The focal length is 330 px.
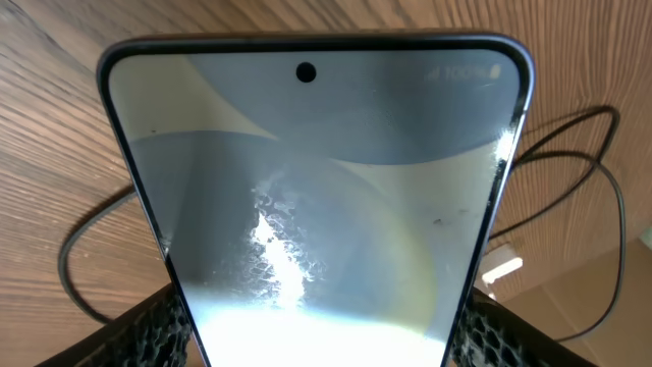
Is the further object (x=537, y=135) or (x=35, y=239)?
(x=537, y=135)

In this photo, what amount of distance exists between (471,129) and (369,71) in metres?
0.022

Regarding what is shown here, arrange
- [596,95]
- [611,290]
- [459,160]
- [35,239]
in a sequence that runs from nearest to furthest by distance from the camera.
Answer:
[459,160], [35,239], [596,95], [611,290]

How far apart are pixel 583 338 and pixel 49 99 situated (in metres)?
0.916

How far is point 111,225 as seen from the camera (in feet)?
0.664

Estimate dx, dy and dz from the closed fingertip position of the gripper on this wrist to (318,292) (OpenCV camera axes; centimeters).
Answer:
(-0.1, -0.7, -1.2)

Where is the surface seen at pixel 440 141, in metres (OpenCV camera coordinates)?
(0.021, -0.008, 0.062)

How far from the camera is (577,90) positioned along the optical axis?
243 mm

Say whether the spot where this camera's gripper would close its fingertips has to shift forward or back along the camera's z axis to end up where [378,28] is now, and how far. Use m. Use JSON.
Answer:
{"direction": "forward", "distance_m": 0.063}

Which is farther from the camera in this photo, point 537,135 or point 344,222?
point 537,135

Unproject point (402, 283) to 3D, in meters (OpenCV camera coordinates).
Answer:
(0.018, 0.024, 0.080)

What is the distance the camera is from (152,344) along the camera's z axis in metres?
0.074

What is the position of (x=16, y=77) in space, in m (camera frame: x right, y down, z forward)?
(-0.120, -0.041, 0.128)

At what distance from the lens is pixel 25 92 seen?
132mm

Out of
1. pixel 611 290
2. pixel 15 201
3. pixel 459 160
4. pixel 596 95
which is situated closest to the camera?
pixel 459 160

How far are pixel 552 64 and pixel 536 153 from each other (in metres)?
0.102

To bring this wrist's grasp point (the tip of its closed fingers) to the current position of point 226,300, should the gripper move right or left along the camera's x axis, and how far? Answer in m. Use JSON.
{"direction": "left", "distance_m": 0.025}

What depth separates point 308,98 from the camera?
5.9 cm

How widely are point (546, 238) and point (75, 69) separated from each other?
0.584 metres

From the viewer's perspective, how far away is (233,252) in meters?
0.077

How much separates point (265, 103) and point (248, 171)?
15 mm

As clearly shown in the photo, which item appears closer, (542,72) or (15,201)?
(15,201)

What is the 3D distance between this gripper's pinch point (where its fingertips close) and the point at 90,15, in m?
0.130

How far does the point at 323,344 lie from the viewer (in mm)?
93

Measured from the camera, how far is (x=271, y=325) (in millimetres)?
90

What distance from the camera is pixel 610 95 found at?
0.262 metres

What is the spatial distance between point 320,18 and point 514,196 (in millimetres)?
300
